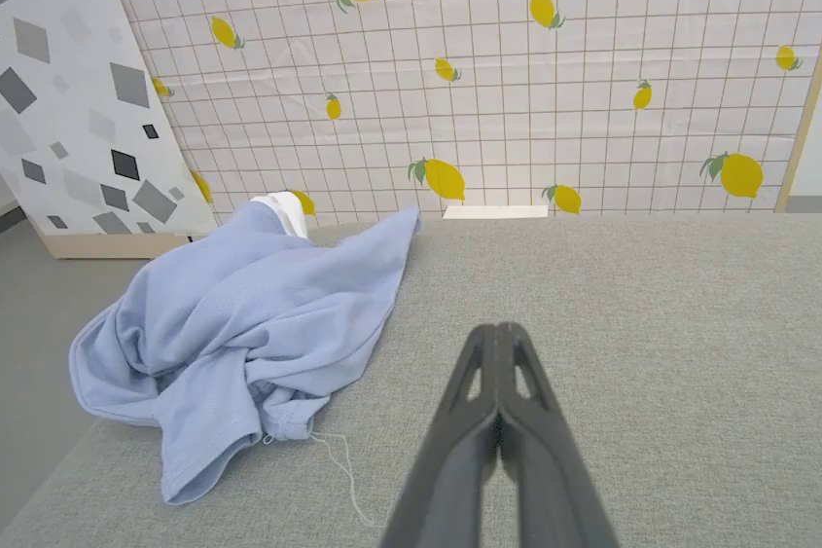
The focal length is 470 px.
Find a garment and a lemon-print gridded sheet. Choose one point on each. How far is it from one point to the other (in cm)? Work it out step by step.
Garment: pixel (240, 328), depth: about 28.5 cm
Lemon-print gridded sheet: pixel (590, 101), depth: about 86.8 cm
Difference in the image plane: about 52.1 cm
Depth difference = 86.8 - 28.5 = 58.3 cm
Total distance = sqrt(difference in the image plane^2 + depth difference^2) = sqrt(52.1^2 + 58.3^2) = 78.2 cm
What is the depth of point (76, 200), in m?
1.14
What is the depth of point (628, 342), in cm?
31.6
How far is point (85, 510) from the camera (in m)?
0.27
